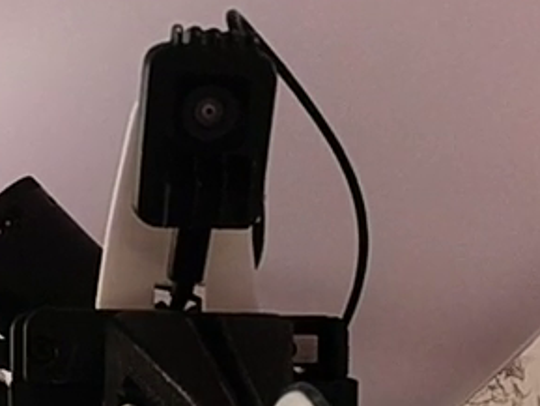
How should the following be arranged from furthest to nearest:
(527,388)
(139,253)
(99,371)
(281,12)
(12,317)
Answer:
(281,12) → (527,388) → (12,317) → (139,253) → (99,371)

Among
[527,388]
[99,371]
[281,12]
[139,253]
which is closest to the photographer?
[99,371]

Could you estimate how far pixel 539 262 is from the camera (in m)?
0.693

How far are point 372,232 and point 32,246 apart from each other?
495mm

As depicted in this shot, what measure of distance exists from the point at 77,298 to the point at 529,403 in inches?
18.67

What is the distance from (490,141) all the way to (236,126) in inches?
22.18

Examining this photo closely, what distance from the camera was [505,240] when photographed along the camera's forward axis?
2.264ft

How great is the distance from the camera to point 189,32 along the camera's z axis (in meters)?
0.171

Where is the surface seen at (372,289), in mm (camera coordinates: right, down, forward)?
(113, 95, 700)

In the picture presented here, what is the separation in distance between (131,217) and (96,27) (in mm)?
535

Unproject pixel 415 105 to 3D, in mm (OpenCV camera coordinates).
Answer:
(155, -104, 672)

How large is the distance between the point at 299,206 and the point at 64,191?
26.0 centimetres

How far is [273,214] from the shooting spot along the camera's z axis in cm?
68.7

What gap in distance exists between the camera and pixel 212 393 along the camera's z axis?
0.129m

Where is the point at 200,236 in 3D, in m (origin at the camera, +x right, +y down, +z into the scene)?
(-0.020, 0.010, 0.184)

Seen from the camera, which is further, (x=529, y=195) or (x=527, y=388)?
(x=529, y=195)

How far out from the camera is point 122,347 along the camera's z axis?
0.153 metres

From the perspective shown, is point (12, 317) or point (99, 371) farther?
point (12, 317)

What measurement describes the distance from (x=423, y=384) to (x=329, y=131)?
0.309 meters

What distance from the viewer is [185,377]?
0.135 meters

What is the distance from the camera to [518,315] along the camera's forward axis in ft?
2.297

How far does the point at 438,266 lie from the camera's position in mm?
695
